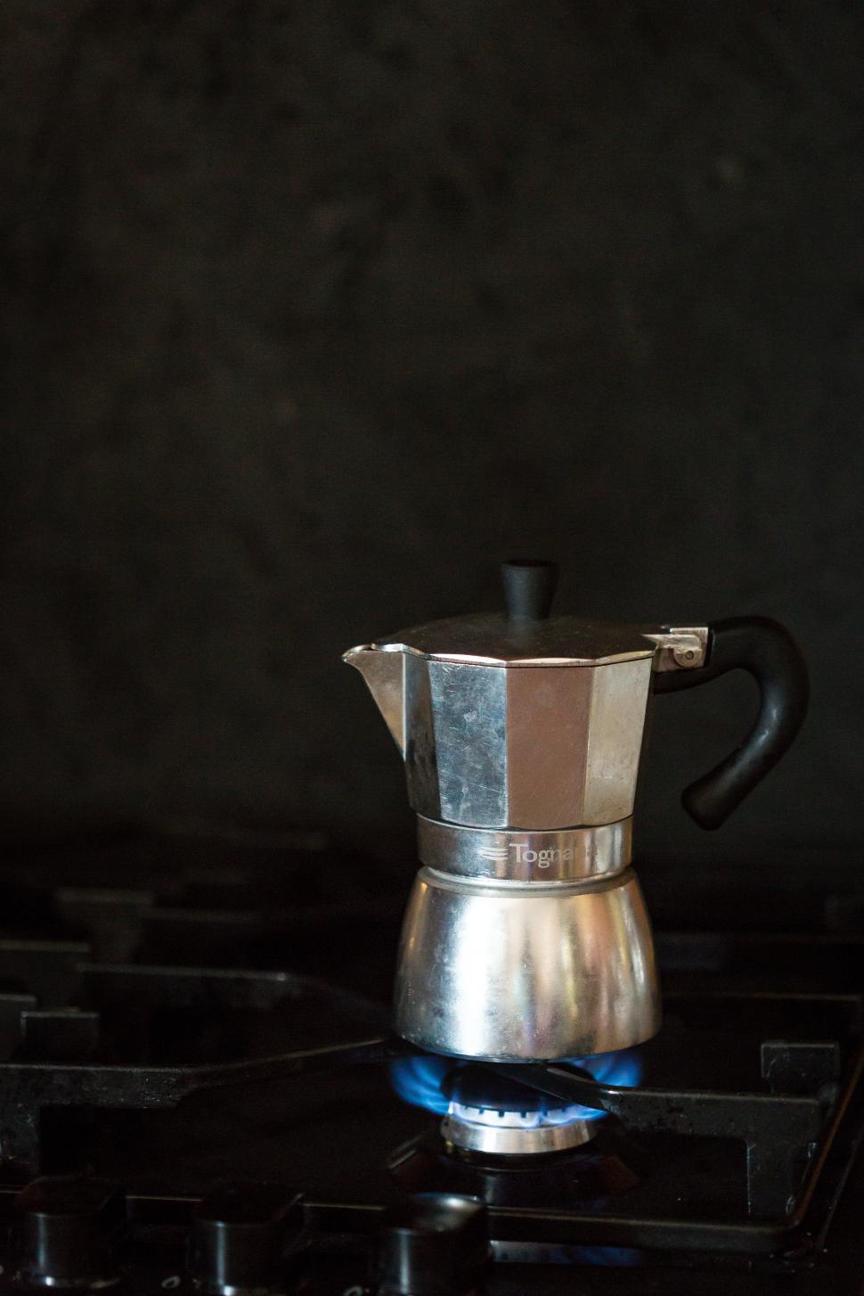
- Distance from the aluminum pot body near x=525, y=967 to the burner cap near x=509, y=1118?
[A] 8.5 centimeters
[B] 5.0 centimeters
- B
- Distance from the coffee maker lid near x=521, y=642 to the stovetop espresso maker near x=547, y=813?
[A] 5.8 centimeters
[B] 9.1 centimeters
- A
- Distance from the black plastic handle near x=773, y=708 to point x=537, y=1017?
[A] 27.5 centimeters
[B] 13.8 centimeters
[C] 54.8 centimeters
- B
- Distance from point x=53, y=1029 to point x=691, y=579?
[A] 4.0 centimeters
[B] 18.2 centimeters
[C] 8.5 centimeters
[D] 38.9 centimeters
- D
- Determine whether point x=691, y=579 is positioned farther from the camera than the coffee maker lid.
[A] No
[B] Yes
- B
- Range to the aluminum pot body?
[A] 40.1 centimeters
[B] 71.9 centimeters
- B
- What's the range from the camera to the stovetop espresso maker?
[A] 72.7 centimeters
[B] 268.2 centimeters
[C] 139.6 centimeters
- A
